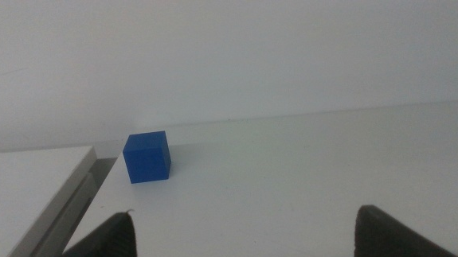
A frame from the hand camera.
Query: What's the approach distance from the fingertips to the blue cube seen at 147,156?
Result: 330 millimetres
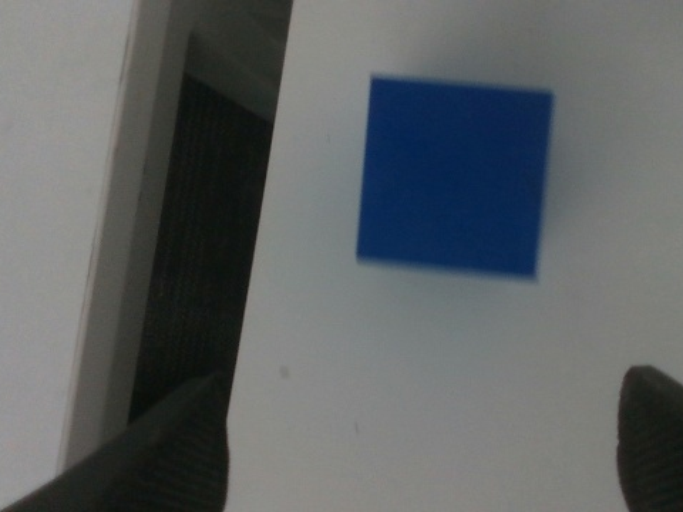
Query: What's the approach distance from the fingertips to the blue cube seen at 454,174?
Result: 79 millimetres
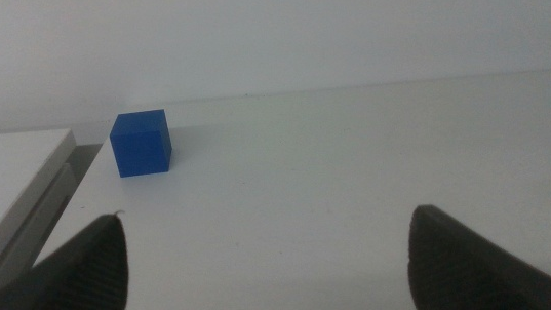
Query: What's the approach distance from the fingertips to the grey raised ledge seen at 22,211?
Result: 300 millimetres
